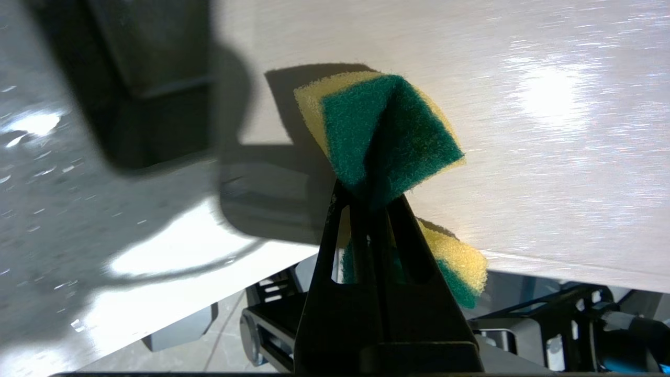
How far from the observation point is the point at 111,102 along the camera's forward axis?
0.179 meters

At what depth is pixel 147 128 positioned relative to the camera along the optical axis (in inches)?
7.51

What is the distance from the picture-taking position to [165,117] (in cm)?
19.8
